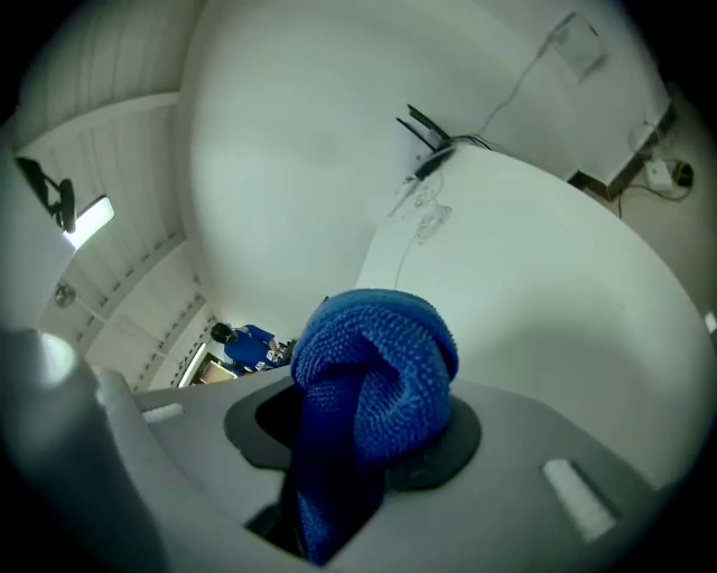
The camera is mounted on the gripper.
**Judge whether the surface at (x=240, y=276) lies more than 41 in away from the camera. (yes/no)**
yes

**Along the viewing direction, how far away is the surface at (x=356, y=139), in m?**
That's 0.676 m.

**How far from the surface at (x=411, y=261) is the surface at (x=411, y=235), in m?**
Estimated: 0.106 m.

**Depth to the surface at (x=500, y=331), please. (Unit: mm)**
That's 115 mm.

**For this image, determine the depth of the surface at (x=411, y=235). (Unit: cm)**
Approximately 41.7 cm.

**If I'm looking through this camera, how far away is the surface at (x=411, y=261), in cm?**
I'd say 34.8 cm.

